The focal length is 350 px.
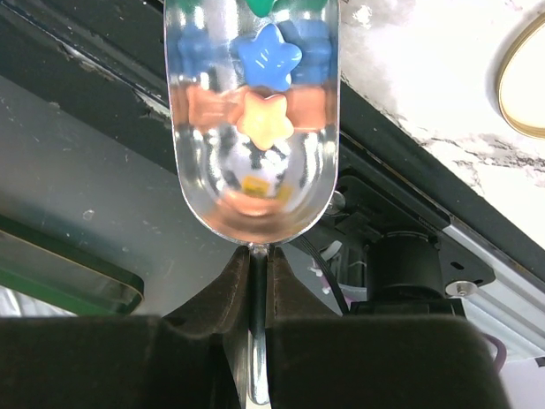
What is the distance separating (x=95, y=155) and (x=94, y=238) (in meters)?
0.149

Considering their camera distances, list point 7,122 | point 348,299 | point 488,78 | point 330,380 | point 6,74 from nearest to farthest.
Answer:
point 330,380, point 488,78, point 6,74, point 7,122, point 348,299

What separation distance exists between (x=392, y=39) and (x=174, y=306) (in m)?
0.464

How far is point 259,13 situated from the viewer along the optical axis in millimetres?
109

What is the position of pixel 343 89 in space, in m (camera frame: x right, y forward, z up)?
(0.047, 0.231, 0.077)

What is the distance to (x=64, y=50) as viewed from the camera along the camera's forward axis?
24.2cm

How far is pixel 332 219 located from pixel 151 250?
0.231 meters

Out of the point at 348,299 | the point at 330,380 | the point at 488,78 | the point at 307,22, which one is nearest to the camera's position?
the point at 330,380

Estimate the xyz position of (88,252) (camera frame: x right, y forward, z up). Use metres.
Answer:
(-0.240, 0.452, -0.062)

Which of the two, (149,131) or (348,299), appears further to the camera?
(348,299)

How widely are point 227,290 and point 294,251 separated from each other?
10.97 inches

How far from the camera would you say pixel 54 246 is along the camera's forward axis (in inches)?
17.09

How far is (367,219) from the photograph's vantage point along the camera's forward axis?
1.011 feet

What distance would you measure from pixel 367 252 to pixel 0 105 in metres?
0.340

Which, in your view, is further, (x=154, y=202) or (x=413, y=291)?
(x=154, y=202)

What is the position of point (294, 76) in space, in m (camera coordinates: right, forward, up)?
(0.007, 0.114, 0.042)

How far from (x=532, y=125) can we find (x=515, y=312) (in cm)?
25.6

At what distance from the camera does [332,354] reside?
0.031 meters

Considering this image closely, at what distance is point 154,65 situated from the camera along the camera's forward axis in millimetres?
242

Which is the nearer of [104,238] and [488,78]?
[488,78]

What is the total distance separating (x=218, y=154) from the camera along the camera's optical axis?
0.407 ft

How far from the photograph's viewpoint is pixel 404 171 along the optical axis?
0.276 m

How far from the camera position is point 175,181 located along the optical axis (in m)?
0.320
